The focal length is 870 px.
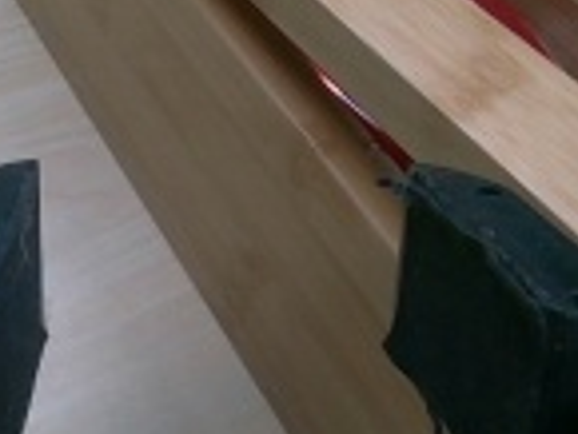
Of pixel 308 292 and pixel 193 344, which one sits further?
pixel 193 344

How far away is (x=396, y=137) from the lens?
0.144m

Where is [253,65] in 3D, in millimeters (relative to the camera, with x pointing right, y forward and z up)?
(-7, 165, 29)

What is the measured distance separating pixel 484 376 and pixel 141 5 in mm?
135

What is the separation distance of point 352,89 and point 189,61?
0.162 ft

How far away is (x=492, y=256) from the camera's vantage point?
8.5cm

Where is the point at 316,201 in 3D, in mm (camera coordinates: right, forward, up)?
(4, 161, 3)

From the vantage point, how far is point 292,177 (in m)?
0.165

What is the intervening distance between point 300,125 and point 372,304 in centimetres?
3.4

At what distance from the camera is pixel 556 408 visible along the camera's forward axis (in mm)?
79

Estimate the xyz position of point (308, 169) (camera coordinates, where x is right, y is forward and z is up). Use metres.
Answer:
(0.003, 0.160, 0.009)

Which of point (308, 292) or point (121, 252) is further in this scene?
point (121, 252)

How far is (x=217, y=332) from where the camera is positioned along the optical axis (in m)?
0.214

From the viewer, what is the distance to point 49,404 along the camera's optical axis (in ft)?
0.632

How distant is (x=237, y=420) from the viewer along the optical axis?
0.202 metres

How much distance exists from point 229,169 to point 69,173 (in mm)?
67

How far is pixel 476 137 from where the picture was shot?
5.08 inches

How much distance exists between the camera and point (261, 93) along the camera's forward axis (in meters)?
0.164
